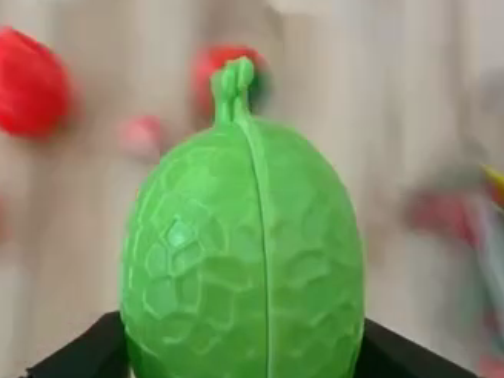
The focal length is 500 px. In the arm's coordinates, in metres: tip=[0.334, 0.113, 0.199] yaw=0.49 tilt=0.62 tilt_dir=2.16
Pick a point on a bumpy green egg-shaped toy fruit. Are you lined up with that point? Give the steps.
Bumpy green egg-shaped toy fruit: pixel (242, 275)
Going straight down, the gripper lands at: (234, 336)
Error right in the image ≈ 0.001 m
Error up in the image ≈ 0.006 m
Image right, in the arm's axes = (cos(yaw), sin(yaw)) = (cos(0.49), sin(0.49)) = (0.882, 0.471)
Image up, in the arm's axes = (-sin(yaw), cos(yaw)) = (-0.471, 0.882)
Move = error right × image right + error up × image up = 0.001 × (0.882, 0.471) + 0.006 × (-0.471, 0.882) = (-0.002, 0.006) m
New position = tip + move = (0.334, 0.113) + (-0.002, 0.006) = (0.332, 0.119) m
Length of the move = √((-0.002)² + 0.006²) = 0.006 m
Lined up (within 0.02 m)? 0.006 < 0.02, so yes
